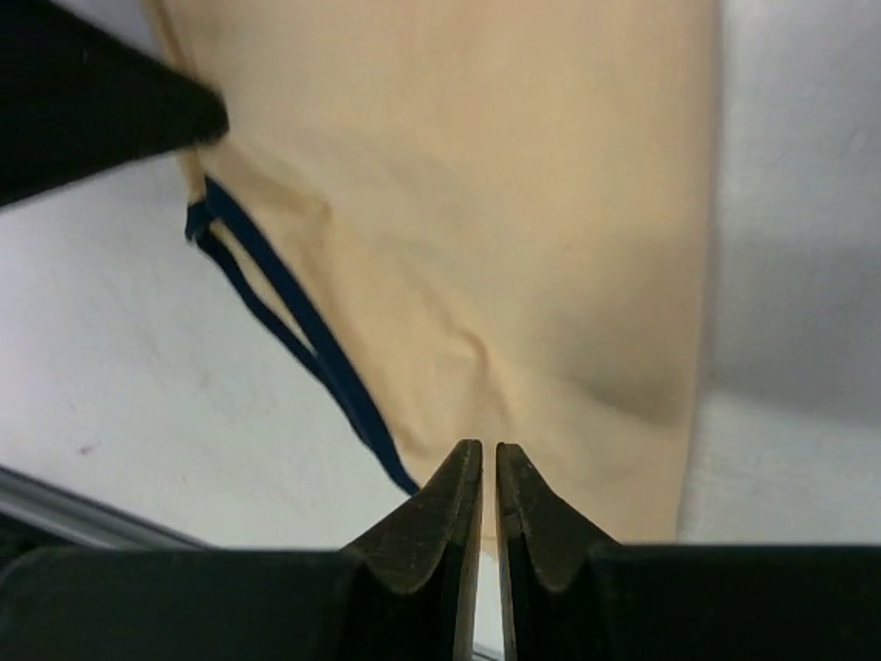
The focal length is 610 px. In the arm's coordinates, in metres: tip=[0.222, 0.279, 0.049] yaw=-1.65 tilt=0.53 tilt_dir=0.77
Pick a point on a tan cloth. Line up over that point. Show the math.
Tan cloth: at (478, 176)
Spot straight below the gripper: (541, 357)
Offset right in the picture: about -0.022 m
Offset up in the picture: about 0.052 m
Picture right, in the arm's axes = (cos(yaw), sin(yaw)) = (cos(-1.65), sin(-1.65)) = (-0.079, -0.997)
Picture up, in the arm's axes = (-sin(yaw), cos(yaw)) = (0.997, -0.079)
Move = offset right * picture right + offset up * picture up = -0.022 * (-0.079, -0.997) + 0.052 * (0.997, -0.079) = (0.054, 0.018) m
Goal = tip + move = (0.222, 0.279) + (0.054, 0.018) = (0.276, 0.297) m
Distance to move = sqrt(0.054^2 + 0.018^2) = 0.057 m
Lined up already (within 0.02 m)? 0.057 >= 0.02, so no
